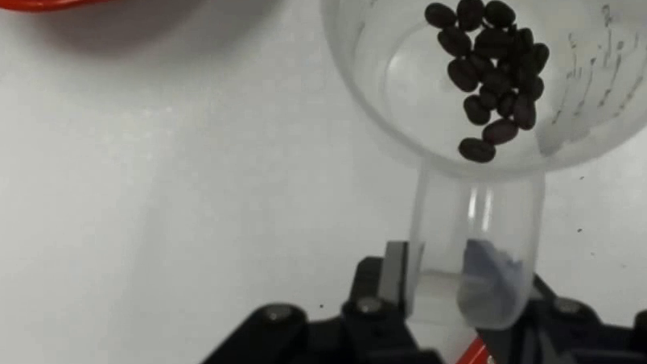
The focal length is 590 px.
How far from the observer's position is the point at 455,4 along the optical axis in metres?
0.279

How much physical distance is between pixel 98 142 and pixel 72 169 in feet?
0.064

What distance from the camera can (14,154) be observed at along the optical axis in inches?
12.50

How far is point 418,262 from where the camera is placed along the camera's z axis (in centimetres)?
14.9

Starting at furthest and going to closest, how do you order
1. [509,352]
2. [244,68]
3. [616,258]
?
[244,68] > [616,258] > [509,352]

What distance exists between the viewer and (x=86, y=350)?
30.0cm

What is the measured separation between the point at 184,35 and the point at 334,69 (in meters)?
0.081

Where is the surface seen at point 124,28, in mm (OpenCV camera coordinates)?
(-105, -80, 317)

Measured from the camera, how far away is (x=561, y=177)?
27.5 centimetres

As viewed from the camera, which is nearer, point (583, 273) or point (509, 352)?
point (509, 352)

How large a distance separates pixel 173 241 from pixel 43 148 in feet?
0.289

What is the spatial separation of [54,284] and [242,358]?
236mm

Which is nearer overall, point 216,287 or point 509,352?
point 509,352

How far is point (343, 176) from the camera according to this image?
290mm

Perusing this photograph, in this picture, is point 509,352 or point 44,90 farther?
point 44,90

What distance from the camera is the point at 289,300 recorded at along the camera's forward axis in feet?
0.942

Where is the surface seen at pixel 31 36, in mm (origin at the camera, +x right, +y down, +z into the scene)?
(-157, -78, 324)

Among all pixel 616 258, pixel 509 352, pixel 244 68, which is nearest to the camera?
pixel 509 352

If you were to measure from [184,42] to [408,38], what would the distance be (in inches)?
4.54

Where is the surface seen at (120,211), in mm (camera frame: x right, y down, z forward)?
(-105, 15, 305)

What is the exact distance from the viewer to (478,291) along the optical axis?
14.3cm

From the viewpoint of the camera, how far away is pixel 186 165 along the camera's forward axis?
0.993 feet

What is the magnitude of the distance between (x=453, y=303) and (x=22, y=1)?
228 mm
